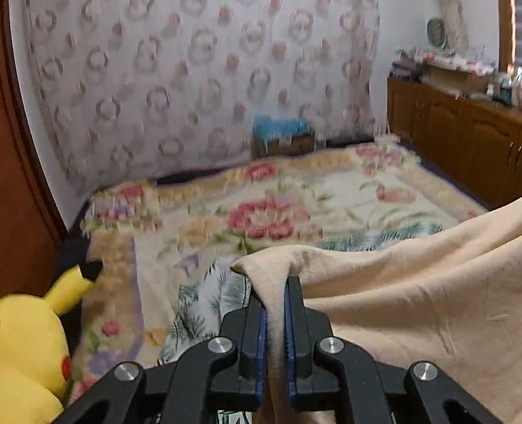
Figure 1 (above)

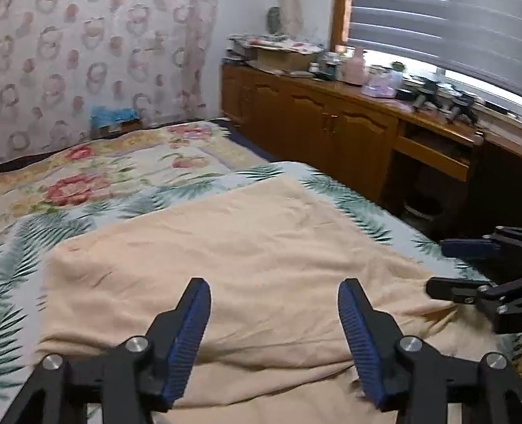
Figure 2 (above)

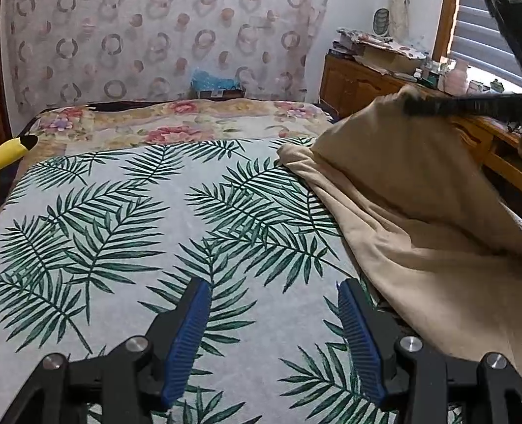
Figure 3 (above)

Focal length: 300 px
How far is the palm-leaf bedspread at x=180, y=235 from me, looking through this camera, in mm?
roughly 252 millimetres
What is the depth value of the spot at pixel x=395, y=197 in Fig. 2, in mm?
roughly 1455 millimetres
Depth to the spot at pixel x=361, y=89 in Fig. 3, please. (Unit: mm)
roughly 1828 millimetres
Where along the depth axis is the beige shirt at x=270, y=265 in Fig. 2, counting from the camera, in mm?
roughly 325 millimetres
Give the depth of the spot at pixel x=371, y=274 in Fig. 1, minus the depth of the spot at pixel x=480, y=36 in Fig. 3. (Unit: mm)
-1120 millimetres
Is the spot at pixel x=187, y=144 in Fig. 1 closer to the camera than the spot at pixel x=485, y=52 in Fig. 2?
no
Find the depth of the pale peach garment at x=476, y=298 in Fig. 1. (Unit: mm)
roughly 132 millimetres
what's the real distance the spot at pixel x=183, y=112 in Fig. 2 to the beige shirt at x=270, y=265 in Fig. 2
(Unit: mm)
roughly 2022 millimetres
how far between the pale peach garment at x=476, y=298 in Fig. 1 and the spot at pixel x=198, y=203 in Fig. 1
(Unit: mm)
roughly 1011 millimetres
